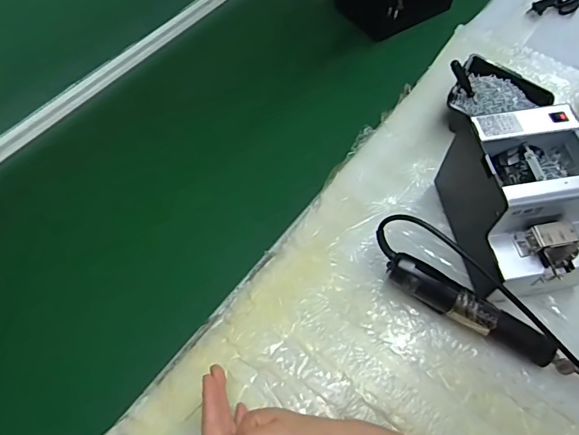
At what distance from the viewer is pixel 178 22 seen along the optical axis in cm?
83.7

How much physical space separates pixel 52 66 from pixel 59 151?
1.307 ft

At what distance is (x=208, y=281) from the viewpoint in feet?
2.665

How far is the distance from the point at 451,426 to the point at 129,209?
59.9 centimetres

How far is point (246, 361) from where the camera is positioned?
20.11 inches

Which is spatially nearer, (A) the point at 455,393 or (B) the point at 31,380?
(A) the point at 455,393

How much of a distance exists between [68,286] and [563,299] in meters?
0.730

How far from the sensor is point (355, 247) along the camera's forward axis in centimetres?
57.9

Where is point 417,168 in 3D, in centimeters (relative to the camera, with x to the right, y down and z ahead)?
(18.6, -7.1, 64.7)

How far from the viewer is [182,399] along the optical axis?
19.24 inches

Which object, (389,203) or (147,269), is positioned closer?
(389,203)

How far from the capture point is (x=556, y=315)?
0.529 meters

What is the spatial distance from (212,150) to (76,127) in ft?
0.712

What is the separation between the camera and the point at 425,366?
0.502 meters

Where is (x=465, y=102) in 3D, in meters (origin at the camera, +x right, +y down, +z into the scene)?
(0.253, -0.164, 0.632)

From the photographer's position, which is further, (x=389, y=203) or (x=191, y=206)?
(x=191, y=206)

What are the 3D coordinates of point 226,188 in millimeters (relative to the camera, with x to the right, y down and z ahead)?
(-110, -51, 803)

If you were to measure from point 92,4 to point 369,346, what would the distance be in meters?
0.937

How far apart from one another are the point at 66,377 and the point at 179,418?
0.343m

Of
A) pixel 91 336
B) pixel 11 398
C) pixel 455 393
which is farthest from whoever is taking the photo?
pixel 91 336

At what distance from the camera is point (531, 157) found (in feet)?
1.605

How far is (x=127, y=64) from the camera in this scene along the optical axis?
2.518ft

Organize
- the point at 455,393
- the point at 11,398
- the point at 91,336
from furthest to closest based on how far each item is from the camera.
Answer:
the point at 91,336, the point at 11,398, the point at 455,393
